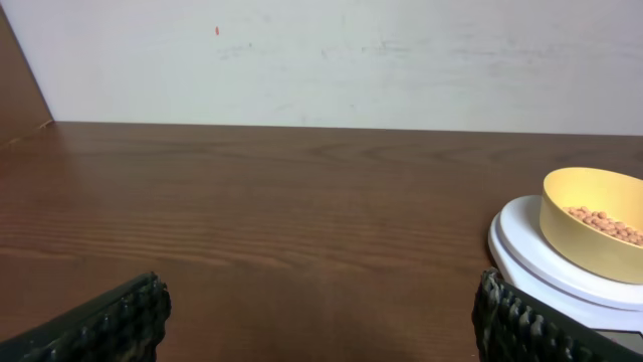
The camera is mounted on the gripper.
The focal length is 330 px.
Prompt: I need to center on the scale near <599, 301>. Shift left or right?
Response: right

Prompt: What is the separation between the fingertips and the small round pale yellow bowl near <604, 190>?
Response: roughly 13.9 inches

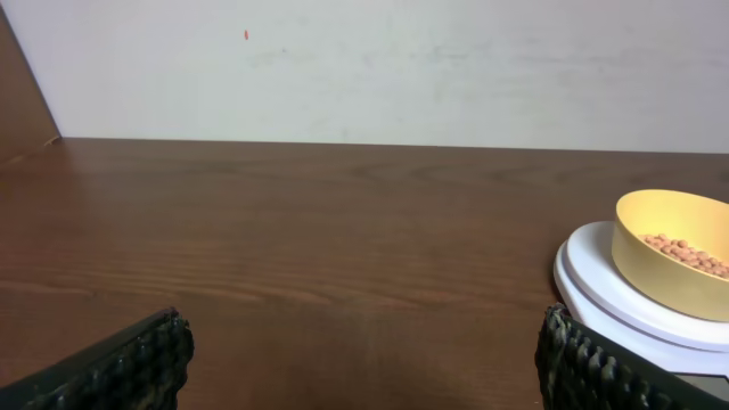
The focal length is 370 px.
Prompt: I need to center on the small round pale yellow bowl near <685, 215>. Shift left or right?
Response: right

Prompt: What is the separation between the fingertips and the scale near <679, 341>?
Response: roughly 11.0 inches

